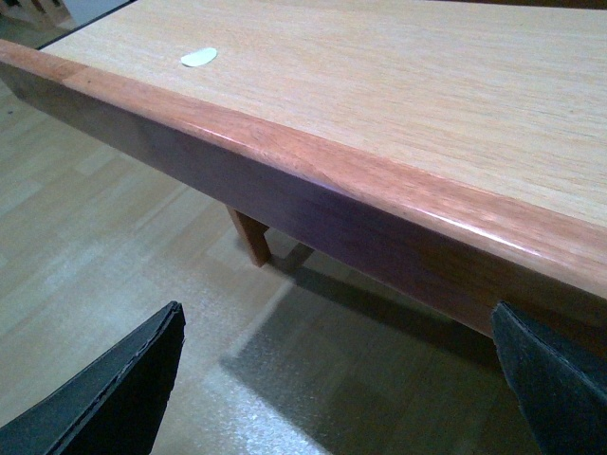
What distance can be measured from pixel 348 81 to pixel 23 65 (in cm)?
22.9

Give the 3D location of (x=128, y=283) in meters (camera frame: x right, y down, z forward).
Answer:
(-0.485, 0.144, 1.041)

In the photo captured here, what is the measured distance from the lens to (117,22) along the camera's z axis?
0.335 m

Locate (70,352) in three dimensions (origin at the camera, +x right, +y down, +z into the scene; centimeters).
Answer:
(-57.8, 29.9, 92.8)

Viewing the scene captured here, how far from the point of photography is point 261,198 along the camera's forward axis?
0.161 meters

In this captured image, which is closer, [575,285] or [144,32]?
[575,285]

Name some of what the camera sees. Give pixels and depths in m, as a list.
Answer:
- disc (197,57): 0.254 m

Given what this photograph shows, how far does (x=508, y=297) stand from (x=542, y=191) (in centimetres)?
4.8

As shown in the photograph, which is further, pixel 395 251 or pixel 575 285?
pixel 395 251

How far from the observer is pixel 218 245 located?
1.064 meters

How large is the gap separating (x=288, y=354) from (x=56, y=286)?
74.6cm

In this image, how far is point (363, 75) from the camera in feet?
0.664

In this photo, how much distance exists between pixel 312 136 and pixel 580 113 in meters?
0.112

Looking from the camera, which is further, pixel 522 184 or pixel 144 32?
pixel 144 32

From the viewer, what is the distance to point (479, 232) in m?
0.101

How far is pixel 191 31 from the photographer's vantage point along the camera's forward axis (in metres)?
0.289

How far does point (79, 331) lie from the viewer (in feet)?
3.170

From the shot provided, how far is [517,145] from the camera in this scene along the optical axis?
0.147 metres
